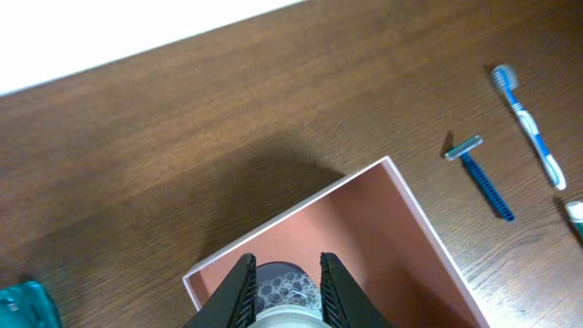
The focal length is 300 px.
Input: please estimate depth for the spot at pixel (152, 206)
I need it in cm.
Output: approx. 30 centimetres
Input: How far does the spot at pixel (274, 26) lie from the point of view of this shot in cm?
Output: approx. 38 centimetres
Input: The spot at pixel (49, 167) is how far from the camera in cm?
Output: approx. 29 centimetres
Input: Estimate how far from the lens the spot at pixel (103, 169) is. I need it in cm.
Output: approx. 30 centimetres
